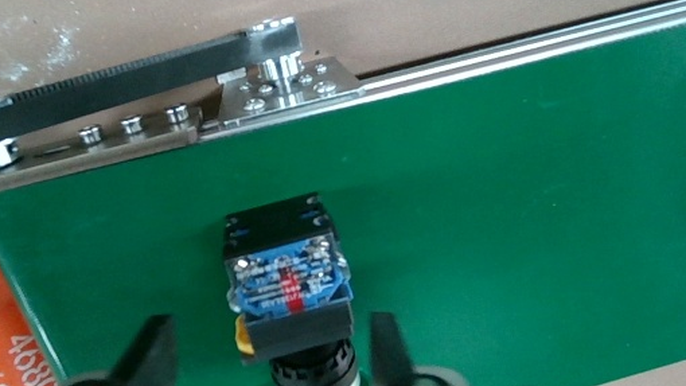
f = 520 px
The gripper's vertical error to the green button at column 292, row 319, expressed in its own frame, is 1.0 centimeters up.
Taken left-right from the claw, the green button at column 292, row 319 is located 0.6 centimeters right.
